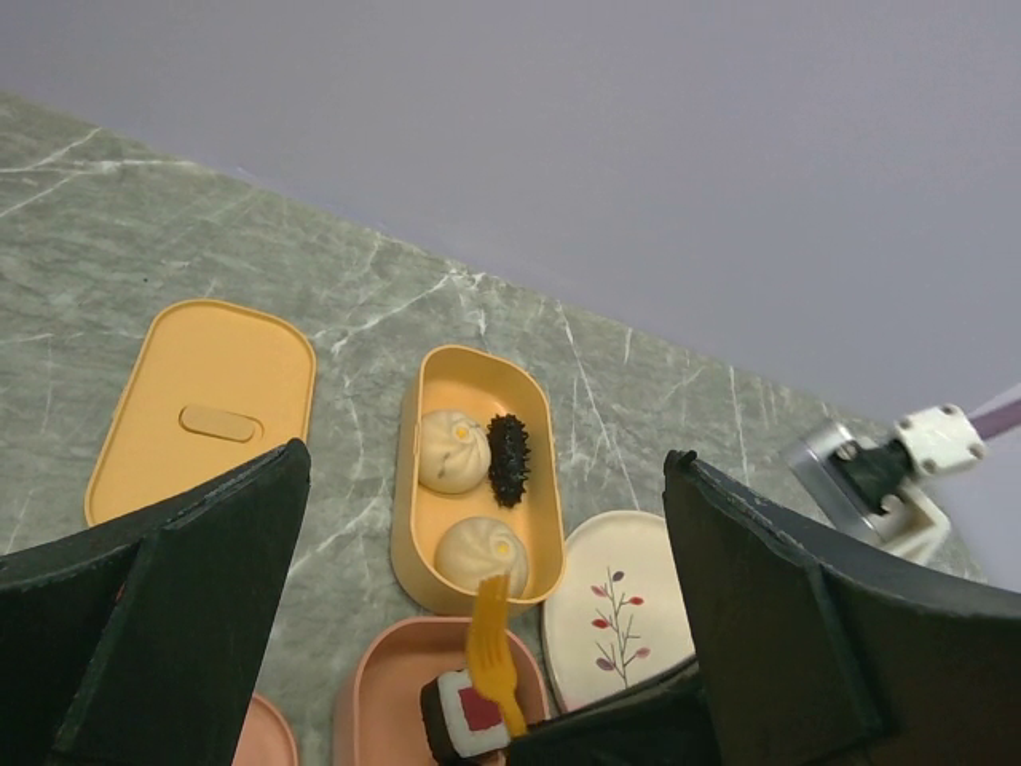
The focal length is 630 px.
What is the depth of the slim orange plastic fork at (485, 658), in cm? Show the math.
Actual size: about 1.7 cm
Edge pixels: (468, 661), (510, 656)
Size in the image = sqrt((510 - 468)^2 + (661 - 656)^2) = 42 px
Depth = focal length * actual size / size in the image = 630 * 1.7 / 42 = 25.5 cm
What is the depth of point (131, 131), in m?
0.490
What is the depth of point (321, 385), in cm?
43.1
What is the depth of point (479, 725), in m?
0.310
